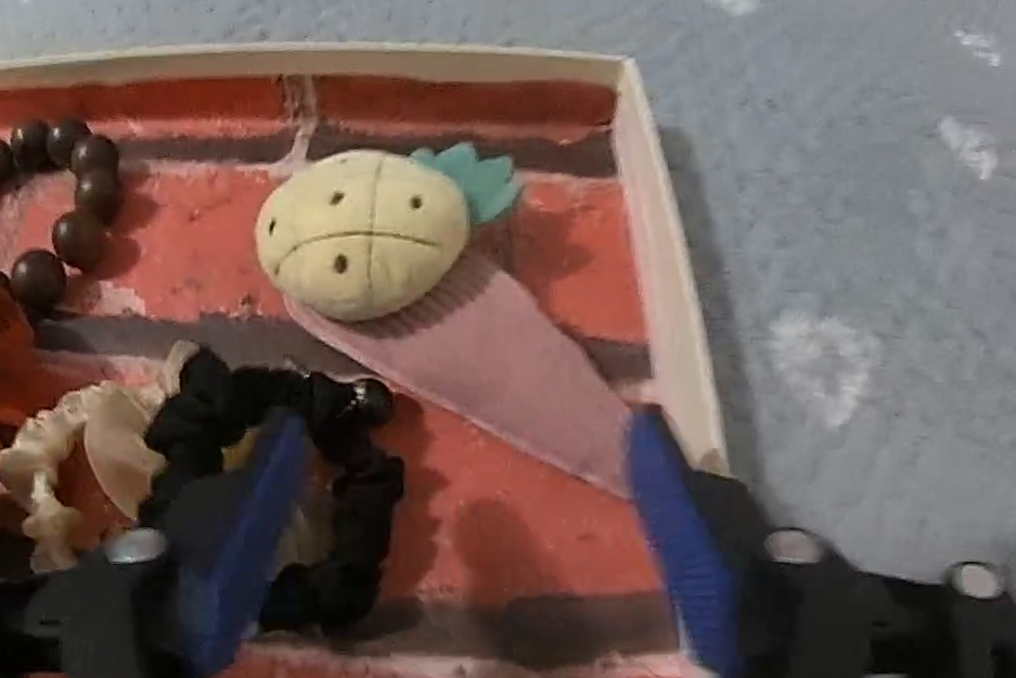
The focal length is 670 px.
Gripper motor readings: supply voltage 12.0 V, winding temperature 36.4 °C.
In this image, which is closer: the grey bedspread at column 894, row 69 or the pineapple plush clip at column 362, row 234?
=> pineapple plush clip
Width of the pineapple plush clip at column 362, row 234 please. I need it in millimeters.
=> 59
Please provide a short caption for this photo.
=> Gripper above a brick-patterned tray of small items
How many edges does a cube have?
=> Twelve edges
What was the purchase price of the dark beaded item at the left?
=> The photo cannot show its price.
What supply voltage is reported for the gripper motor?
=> The reported supply voltage is 12.0 V.
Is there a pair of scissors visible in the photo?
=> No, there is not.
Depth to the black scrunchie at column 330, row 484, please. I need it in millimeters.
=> 150
